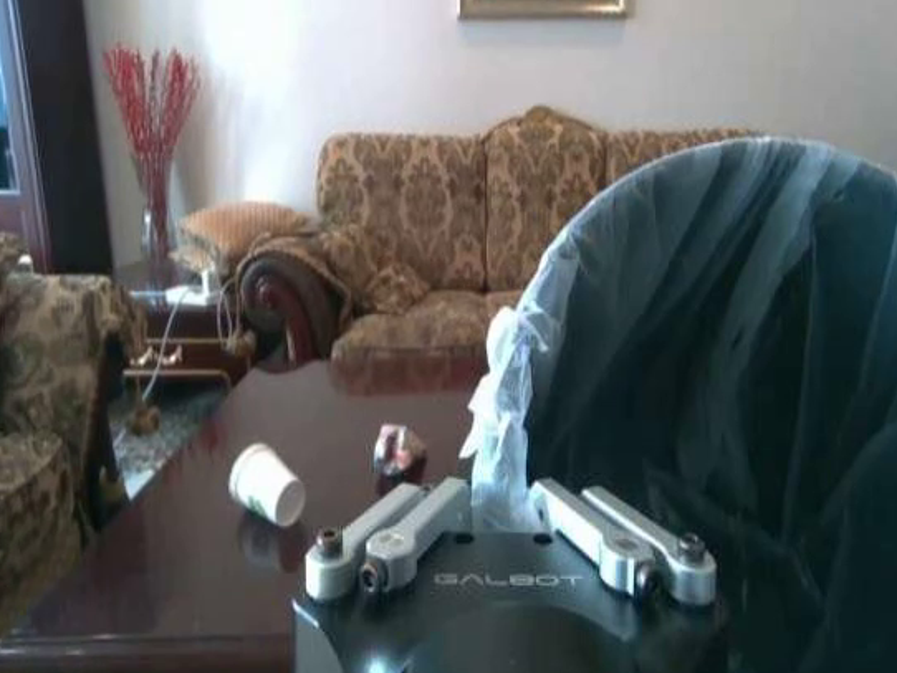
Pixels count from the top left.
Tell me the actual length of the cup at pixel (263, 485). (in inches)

4.6 in

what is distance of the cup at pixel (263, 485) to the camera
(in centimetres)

78.3 cm

